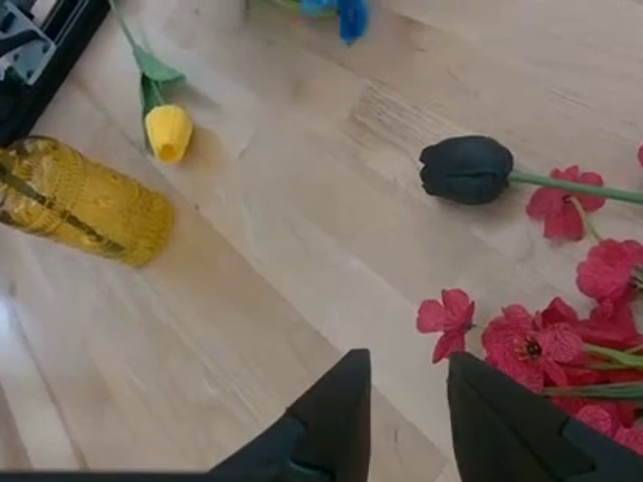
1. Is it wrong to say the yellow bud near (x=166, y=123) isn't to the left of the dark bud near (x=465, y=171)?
Yes
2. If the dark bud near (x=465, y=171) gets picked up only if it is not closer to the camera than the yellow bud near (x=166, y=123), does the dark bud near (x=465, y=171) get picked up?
No
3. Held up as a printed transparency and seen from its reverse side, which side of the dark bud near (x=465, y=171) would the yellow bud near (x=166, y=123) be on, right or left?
Right
